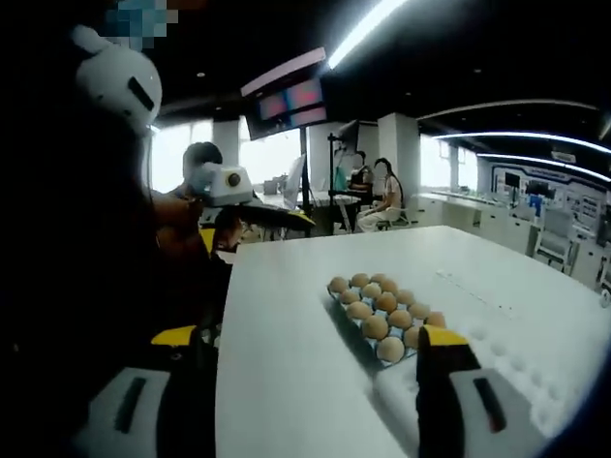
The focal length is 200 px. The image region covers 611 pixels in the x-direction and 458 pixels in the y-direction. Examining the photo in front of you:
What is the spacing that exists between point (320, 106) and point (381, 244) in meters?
0.562

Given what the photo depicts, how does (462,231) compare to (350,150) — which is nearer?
(462,231)

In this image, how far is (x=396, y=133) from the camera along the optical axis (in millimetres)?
3569

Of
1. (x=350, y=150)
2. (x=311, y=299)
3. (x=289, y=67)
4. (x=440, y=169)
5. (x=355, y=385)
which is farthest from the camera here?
(x=440, y=169)

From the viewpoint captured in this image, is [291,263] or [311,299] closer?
[311,299]

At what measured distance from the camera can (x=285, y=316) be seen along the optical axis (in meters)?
0.381

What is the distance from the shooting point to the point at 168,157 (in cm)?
369.9

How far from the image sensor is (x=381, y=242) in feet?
2.433

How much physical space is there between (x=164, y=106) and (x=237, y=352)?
15.537 feet

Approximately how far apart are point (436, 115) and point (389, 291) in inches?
206.85

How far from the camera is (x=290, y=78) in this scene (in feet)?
2.128

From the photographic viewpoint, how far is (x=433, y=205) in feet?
9.134

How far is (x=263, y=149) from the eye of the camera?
4.163m

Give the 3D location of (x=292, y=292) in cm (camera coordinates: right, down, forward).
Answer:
(-3.1, 15.3, 47.0)

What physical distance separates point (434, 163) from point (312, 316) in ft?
19.134

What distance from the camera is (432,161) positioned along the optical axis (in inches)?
179.32

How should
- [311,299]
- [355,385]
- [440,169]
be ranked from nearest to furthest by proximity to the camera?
[355,385]
[311,299]
[440,169]

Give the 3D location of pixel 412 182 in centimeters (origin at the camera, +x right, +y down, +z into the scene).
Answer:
(225.2, -100.4, 382.3)

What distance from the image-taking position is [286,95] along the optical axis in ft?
2.313

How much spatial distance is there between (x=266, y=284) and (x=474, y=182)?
248.19 inches

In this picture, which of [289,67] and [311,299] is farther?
[289,67]

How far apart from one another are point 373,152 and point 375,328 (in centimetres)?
505.7

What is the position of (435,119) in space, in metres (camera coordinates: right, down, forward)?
(3.210, -2.774, 3.776)
